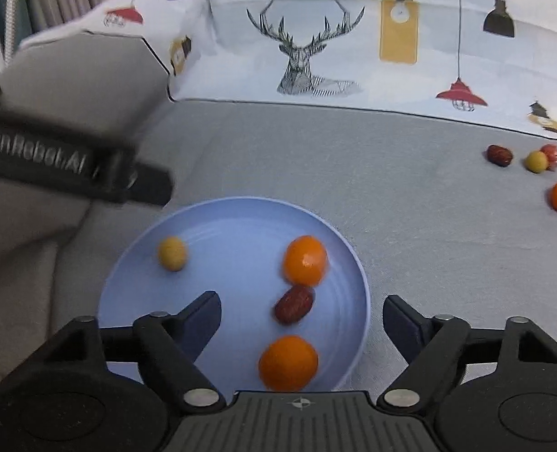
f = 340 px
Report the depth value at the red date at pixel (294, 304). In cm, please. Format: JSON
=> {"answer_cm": 22.9}
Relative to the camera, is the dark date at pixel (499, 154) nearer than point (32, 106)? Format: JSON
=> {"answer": false}
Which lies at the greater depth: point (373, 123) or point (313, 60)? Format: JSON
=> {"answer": "point (313, 60)"}
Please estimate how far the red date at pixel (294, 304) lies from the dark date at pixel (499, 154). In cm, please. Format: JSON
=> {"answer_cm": 28.6}
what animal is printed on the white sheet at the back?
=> a deer with antlers
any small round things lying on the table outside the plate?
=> Yes, there are a few at the right side of the table.
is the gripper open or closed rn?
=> The gripper is open, with a wide gap between its fingers.
